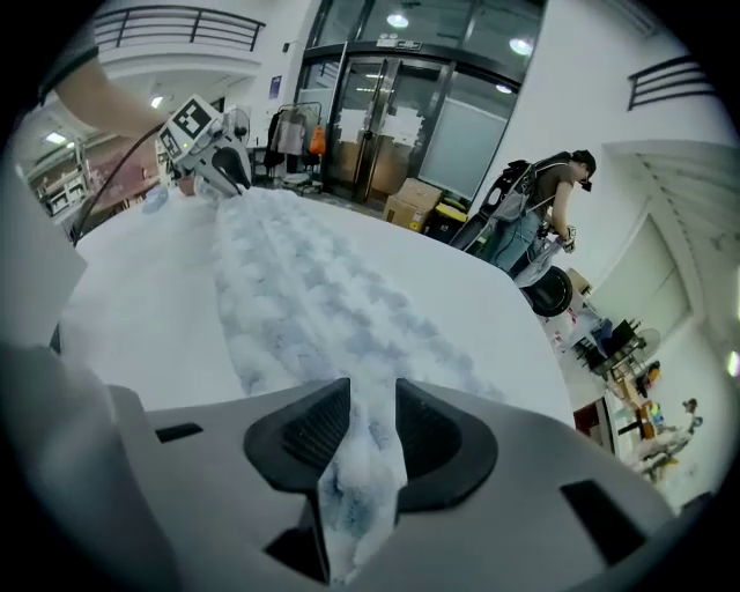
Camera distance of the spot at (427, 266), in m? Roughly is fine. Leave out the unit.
0.30
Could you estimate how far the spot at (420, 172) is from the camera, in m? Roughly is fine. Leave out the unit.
2.33
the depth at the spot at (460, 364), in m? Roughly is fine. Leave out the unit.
0.16
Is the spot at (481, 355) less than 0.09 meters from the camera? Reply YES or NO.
NO.
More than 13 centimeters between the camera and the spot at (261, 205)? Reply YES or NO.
YES.
